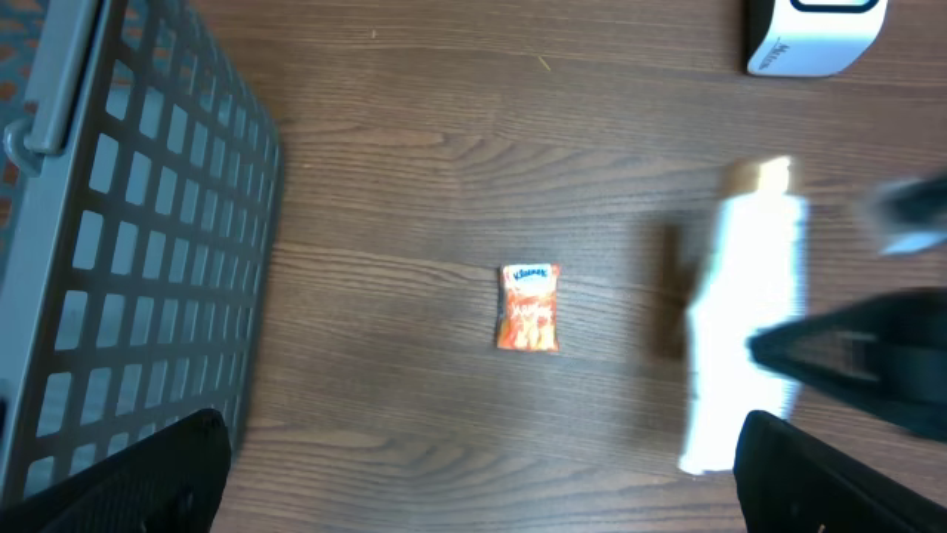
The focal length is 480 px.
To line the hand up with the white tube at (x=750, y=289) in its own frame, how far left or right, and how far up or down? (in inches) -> You'd move 7.1 in right and 3.1 in down.
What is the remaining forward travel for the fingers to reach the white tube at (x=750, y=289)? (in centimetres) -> That'd be 20.4 cm.
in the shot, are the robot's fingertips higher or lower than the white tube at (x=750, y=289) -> In the shot, the robot's fingertips appear lower than the white tube at (x=750, y=289).
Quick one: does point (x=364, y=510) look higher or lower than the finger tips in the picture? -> In the picture, point (x=364, y=510) appears lower than the finger tips.
